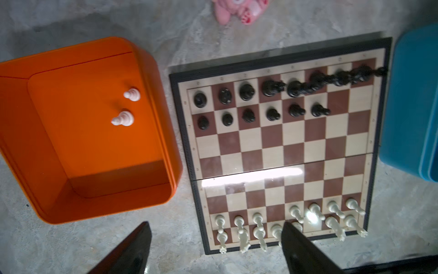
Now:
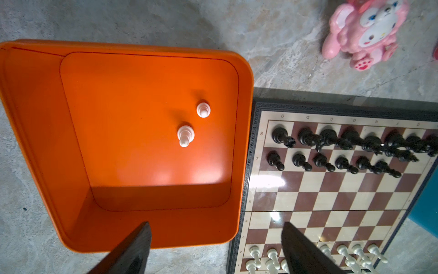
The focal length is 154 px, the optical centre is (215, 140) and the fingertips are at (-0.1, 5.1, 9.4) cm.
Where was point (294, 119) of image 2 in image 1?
[209, 83]
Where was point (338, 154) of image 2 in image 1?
[266, 106]
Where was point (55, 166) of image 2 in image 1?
[28, 159]
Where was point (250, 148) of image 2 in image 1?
[179, 118]
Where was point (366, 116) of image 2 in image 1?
[279, 64]
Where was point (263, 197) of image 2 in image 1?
[209, 162]
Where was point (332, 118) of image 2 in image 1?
[245, 74]
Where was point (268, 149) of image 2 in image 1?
[196, 116]
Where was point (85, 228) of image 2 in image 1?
[63, 209]
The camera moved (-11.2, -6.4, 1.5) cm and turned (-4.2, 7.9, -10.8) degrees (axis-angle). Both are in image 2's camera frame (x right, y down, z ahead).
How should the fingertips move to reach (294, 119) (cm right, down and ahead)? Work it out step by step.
Match in image 1: (209, 83)
Lens distortion: small
With the camera's turn undone = (209, 83) rotated by (4.2, -7.9, 10.8) degrees = (200, 67)
Disparity in x = 200 − 294 = -94 px
Pixels from centre = 200 − 215 = -15 px
Depth = (focal length × move right − pixels from centre × move ahead) / disparity = (154 × (-11.2) − (-15) × 1.5) / (-94) = (-1724.8 − (-22.5)) / (-94) = -1702.3 / (-94) = 18.1 cm
Right of the camera = (x − centre x) × depth / focal length = (294 − 215) × 18.1 / 154 = 9.3 cm
Down from the camera = (y − centre y) × depth / focal length = (119 − 140) × 18.1 / 154 = -2.5 cm
From the fingertips = (right, down, depth) − fingertips = (9.3, -2.5, 18.1) − (-0.1, 5.1, 9.4) = (9.4, -7.6, 8.7) cm
If I closed now, would that point be between the fingertips? no
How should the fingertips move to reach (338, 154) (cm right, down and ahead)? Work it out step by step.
Match in image 1: (266, 106)
Lens distortion: small
With the camera's turn undone = (266, 106) rotated by (4.2, -7.9, 10.8) degrees = (250, 104)
Disparity in x = 250 − 338 = -88 px
Pixels from centre = 250 − 215 = 35 px
Depth = (focal length × move right − pixels from centre × move ahead) / disparity = (154 × (-11.2) − 35 × 1.5) / (-88) = (-1724.8 − 52.5) / (-88) = -1777.3 / (-88) = 20.2 cm
Right of the camera ≈ 16.2 cm
Down from the camera ≈ 1.6 cm
From the fingertips = (right, down, depth) − fingertips = (16.2, 1.6, 20.2) − (-0.1, 5.1, 9.4) = (16.3, -3.5, 10.8) cm
If I closed now, would that point be between the fingertips? no
